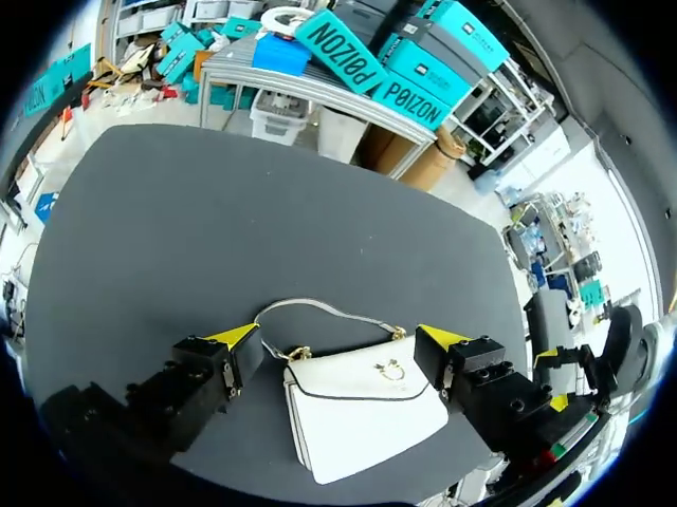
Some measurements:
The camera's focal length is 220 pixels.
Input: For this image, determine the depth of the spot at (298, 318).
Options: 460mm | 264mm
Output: 264mm
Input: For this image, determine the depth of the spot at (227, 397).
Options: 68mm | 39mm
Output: 68mm
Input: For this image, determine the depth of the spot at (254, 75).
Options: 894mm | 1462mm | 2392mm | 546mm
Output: 546mm
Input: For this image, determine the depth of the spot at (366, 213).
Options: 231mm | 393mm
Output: 393mm
